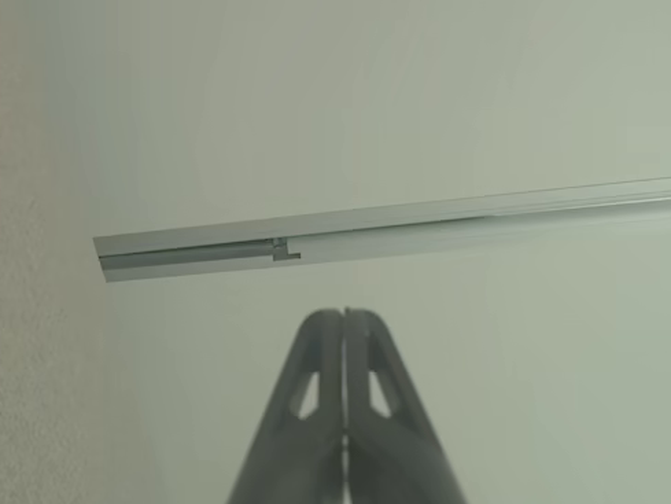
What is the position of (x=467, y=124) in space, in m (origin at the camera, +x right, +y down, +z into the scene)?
(0.111, -0.107, 0.559)

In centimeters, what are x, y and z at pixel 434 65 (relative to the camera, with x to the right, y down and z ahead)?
(8.0, -14.9, 53.5)

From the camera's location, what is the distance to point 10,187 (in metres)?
0.337

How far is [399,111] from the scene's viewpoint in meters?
0.556

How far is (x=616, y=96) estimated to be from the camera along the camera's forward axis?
0.546 metres

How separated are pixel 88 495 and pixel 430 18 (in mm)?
407

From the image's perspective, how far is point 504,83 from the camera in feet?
1.778

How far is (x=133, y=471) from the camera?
1.521 feet

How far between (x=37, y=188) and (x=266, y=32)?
0.233 m

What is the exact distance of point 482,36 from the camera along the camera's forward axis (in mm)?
523

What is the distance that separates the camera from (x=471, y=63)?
0.534m

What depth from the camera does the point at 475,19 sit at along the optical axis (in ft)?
1.695

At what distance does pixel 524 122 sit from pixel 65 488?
434 mm

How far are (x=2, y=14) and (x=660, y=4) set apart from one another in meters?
0.455

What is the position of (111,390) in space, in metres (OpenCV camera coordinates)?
(-0.146, 0.091, 0.441)

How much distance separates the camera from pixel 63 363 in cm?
37.0
